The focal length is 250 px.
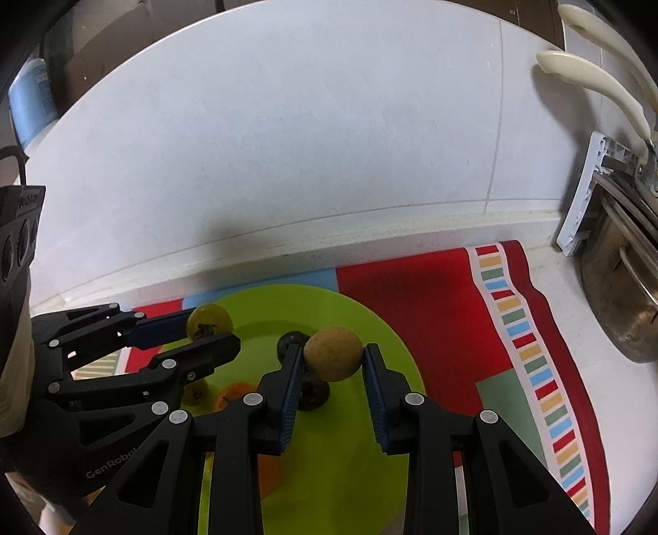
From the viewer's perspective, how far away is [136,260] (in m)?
0.205

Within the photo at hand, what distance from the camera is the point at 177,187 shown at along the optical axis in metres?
0.163

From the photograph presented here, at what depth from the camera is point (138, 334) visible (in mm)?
111

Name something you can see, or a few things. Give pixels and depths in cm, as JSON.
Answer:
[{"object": "tan speckled round fruit", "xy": [334, 353], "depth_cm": 10.8}, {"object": "red patterned mat", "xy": [432, 296], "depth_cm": 20.0}, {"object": "yellow-green fruit", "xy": [209, 321], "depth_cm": 13.4}]

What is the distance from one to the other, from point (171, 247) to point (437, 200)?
0.246 m

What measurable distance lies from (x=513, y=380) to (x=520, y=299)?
0.262 feet

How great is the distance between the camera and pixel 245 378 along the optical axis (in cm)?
17.3

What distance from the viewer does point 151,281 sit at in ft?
0.694

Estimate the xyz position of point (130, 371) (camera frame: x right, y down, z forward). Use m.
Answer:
(-0.208, 0.090, 0.188)

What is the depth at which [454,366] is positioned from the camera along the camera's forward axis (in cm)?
16.4

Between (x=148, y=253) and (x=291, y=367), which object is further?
(x=148, y=253)

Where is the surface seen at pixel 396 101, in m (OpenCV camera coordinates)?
(0.044, -0.125, 0.138)

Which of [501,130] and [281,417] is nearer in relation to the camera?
[281,417]

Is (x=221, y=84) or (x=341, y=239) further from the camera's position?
(x=341, y=239)

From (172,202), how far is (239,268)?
3.32 inches

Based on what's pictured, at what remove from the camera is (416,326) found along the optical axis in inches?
7.37

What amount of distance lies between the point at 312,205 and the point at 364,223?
4.7cm

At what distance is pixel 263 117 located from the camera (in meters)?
0.139
